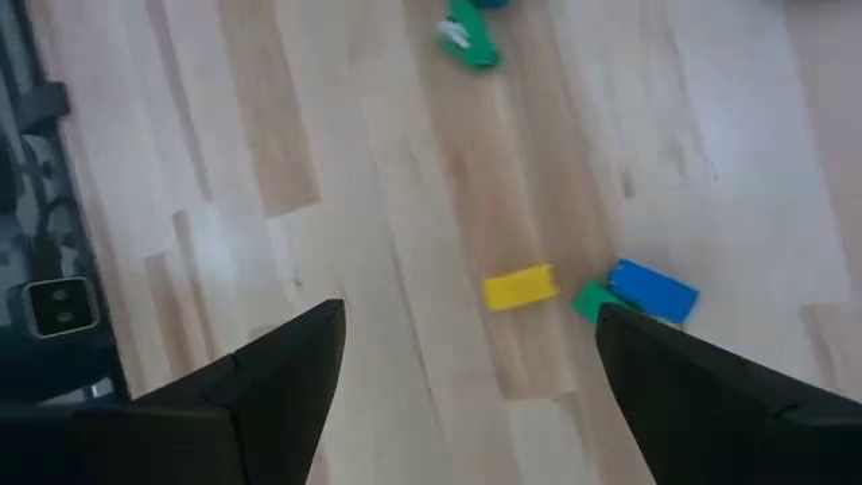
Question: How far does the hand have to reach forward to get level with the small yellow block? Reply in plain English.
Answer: To be level with the small yellow block, the gripper must still advance 11.4 cm.

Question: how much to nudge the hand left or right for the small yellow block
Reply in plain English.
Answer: The left/right displacement of the small yellow block relative to the tool tip is 3.9 cm right.

